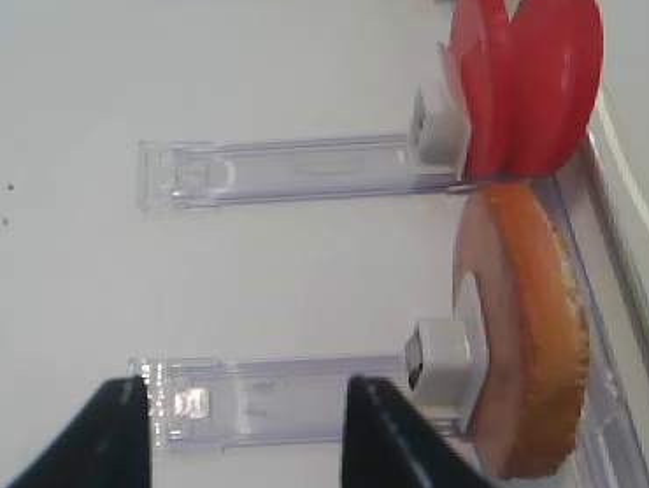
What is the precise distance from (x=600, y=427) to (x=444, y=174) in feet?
0.407

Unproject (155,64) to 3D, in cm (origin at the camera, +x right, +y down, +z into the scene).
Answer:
(-8.7, -9.3, 43.6)

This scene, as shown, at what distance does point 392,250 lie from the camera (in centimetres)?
37.3

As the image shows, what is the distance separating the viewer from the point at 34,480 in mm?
87

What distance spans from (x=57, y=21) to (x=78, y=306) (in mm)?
183

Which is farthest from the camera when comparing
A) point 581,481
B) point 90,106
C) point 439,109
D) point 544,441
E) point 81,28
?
point 81,28

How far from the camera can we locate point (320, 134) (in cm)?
40.9

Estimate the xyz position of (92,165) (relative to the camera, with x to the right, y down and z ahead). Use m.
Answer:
(-0.110, -0.037, 0.397)

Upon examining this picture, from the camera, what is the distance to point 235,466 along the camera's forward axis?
31.9 cm

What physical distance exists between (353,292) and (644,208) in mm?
131

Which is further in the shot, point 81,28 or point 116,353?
point 81,28

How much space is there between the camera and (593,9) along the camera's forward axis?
0.333 m

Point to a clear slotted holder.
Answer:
[274, 392]

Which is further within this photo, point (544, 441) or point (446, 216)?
point (446, 216)

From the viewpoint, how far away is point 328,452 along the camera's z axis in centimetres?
32.3

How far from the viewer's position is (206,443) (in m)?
0.324

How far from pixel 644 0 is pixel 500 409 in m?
0.271

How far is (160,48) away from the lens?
17.41 inches
